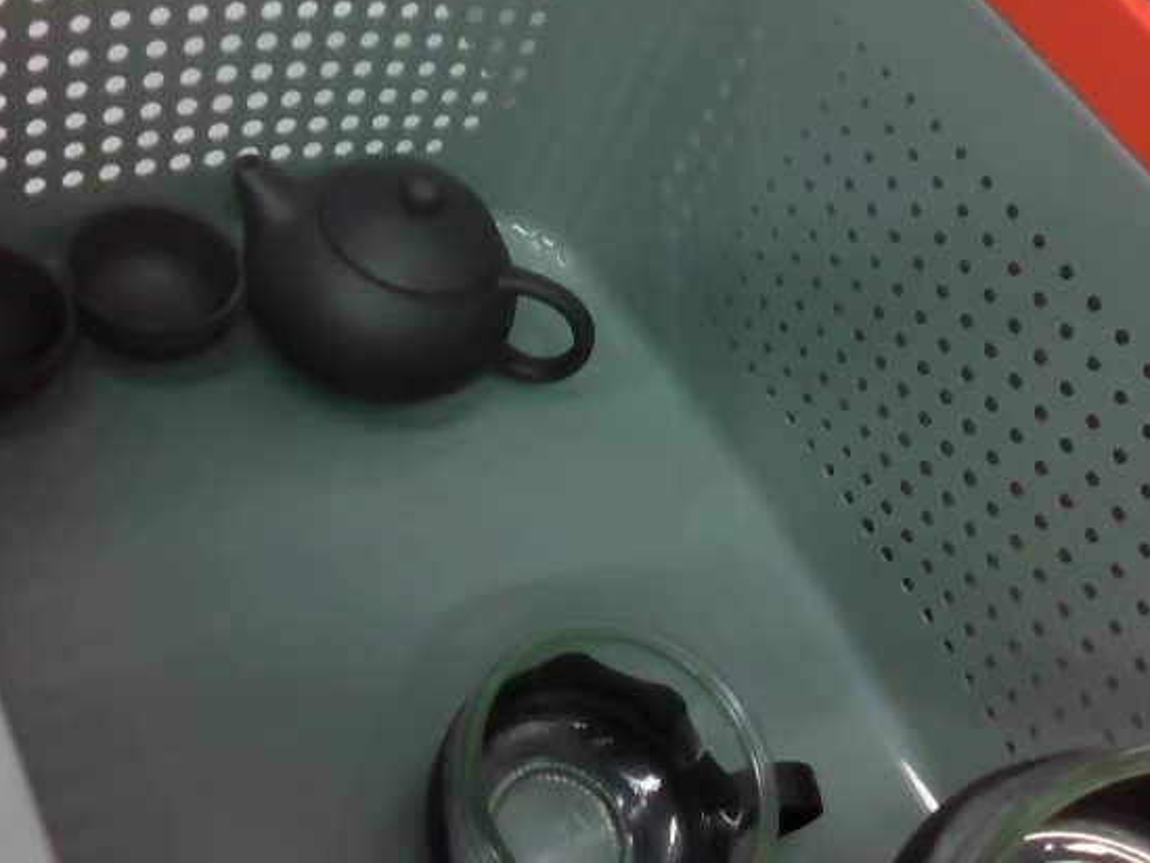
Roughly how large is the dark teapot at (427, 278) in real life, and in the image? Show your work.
Real size ~ 9.3 cm
Edges: (248, 276), (552, 280)
Apparent size = sqrt((552 - 248)**2 + (280 - 276)**2) = 304 px
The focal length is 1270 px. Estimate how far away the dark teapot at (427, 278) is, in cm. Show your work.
Distance from the camera = focal length * real size / apparent size = 1270 * 9.3 / 304 = 38.9 cm
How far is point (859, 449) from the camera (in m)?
0.390
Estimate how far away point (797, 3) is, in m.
0.366
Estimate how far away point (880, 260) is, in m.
0.366
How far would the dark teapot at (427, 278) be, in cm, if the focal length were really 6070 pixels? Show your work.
Distance from the camera = focal length * real size / apparent size = 6070 * 9.3 / 304 = 185.7 cm
